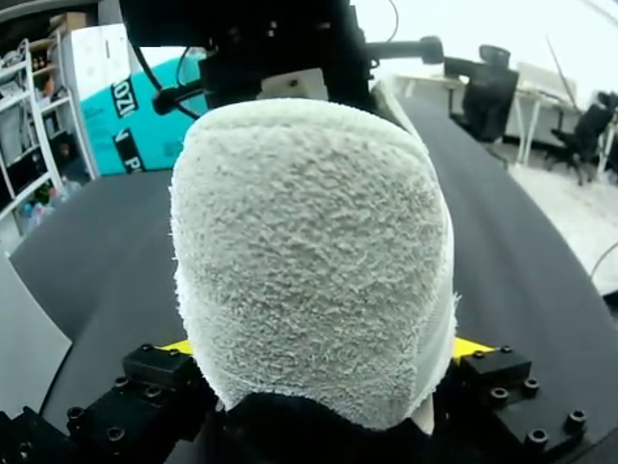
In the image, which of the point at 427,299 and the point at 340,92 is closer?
the point at 427,299

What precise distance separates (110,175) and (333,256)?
533 mm

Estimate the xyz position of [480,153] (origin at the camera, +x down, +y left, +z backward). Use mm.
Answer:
(-118, -251, -340)

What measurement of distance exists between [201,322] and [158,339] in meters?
0.107

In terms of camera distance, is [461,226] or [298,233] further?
[461,226]

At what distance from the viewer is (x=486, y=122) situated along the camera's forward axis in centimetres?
172.8

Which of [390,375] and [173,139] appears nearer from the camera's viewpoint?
[390,375]

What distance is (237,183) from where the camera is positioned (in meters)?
0.053

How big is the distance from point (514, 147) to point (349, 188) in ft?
11.931

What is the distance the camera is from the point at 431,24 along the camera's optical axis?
2071mm

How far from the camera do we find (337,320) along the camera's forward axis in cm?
5.4

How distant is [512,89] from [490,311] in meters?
2.325

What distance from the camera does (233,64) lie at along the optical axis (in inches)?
3.95

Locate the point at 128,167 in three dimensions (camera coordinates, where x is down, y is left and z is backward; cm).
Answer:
(-10.9, 31.1, -39.2)

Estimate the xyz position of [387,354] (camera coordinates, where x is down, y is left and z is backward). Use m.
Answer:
(0.028, -0.017, -0.056)

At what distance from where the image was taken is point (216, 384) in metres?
0.063

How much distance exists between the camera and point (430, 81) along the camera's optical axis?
2.064m

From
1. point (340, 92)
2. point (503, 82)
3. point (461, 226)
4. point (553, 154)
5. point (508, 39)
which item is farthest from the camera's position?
point (553, 154)

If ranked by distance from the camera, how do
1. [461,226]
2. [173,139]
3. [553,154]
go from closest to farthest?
[461,226] → [173,139] → [553,154]

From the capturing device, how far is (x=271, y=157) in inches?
2.04

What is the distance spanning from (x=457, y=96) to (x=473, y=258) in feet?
8.873

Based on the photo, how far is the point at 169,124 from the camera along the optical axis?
0.330 meters

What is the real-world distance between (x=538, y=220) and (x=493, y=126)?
7.088 feet
